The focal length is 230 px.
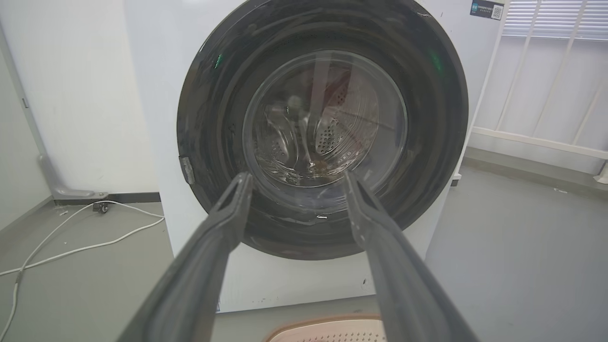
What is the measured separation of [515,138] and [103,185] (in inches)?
88.05

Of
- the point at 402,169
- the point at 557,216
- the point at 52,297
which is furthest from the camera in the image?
the point at 557,216

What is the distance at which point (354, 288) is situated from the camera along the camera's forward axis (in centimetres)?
62.2

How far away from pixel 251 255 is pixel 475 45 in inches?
24.46

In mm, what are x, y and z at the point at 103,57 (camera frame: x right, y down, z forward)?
(-731, -388, 813)

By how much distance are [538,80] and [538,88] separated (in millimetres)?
42

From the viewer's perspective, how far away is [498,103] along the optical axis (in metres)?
1.395

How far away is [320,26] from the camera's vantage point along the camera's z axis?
33.6 cm

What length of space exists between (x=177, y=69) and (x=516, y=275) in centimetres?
106.2

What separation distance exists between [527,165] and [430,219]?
129.7cm

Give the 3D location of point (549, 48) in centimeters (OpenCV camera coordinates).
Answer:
(130.1, -61.5, 116.3)

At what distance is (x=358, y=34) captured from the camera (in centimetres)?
34.7

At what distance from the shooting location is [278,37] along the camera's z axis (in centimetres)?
33.5

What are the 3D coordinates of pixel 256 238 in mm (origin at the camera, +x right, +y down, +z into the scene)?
(-96, 151, 470)

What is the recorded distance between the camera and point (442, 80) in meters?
0.375

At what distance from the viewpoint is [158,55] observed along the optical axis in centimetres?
32.5

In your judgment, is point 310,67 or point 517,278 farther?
point 517,278

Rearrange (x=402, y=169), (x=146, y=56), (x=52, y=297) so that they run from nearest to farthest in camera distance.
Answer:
1. (x=146, y=56)
2. (x=402, y=169)
3. (x=52, y=297)

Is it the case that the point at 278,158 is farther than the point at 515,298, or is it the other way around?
the point at 515,298

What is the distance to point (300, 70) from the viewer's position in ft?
1.278

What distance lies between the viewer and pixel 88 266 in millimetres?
749

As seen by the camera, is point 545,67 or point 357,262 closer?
point 357,262

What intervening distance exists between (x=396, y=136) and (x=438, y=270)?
0.546 m
